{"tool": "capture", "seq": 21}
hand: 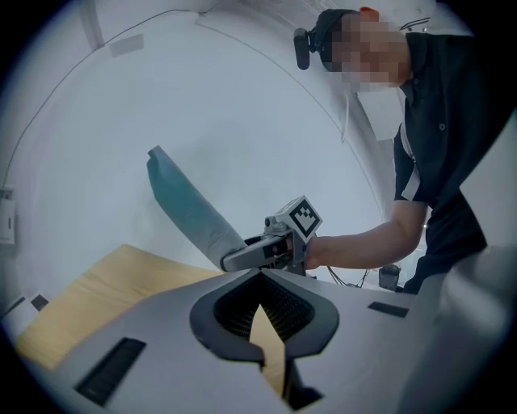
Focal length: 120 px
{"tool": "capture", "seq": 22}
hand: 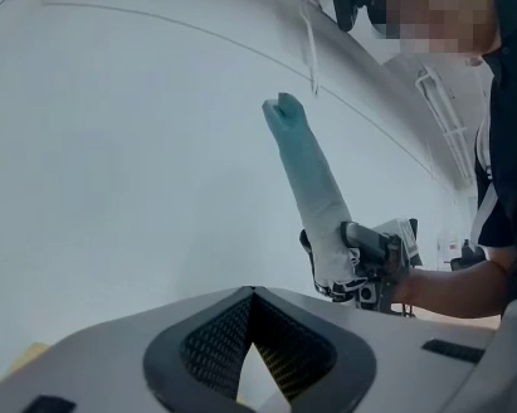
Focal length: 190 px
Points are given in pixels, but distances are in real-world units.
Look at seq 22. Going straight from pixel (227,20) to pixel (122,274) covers 53.0 in.
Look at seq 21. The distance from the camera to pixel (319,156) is 32.3 in.
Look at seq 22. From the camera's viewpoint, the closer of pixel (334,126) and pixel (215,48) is pixel (215,48).
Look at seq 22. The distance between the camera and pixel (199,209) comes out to 24.8 in.
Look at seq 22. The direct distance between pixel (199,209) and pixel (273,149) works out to 16.7 in.
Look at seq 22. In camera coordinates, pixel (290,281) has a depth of 30.4 in.
